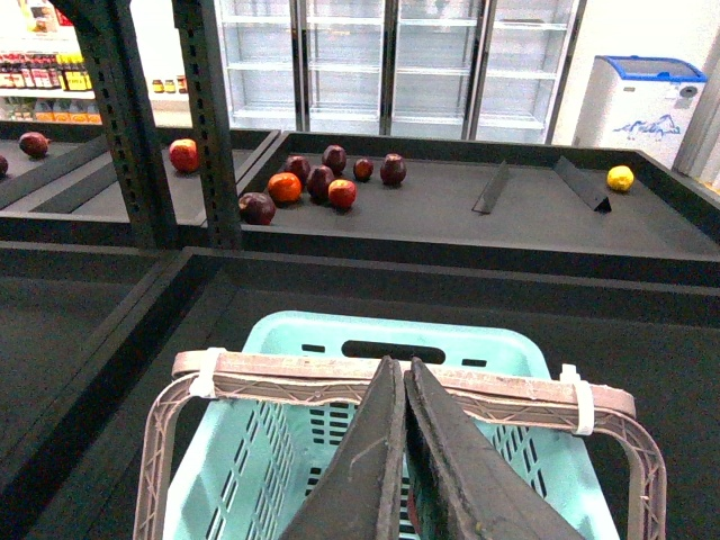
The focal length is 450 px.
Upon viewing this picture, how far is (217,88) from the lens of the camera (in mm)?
686

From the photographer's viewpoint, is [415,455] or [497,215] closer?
[415,455]

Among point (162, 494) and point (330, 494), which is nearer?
point (330, 494)

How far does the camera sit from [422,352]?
481 millimetres

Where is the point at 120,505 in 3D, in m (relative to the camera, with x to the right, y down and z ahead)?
(-0.261, 0.253, 0.486)

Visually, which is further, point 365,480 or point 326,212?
point 326,212

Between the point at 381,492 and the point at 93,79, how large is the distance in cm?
81.6

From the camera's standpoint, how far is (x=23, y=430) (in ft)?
1.604

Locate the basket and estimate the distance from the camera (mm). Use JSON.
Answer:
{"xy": [451, 338], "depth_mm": 448}

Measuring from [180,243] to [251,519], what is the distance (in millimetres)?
642

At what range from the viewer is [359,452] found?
0.224ft

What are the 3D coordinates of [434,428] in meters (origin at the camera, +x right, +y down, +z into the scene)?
(0.012, 0.025, 0.074)

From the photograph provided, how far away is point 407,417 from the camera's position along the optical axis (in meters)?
0.083

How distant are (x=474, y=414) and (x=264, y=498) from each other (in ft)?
0.923

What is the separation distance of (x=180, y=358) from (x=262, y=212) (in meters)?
0.832

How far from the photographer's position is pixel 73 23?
0.629 m

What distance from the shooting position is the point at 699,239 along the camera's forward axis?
1.080 metres

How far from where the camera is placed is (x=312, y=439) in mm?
528
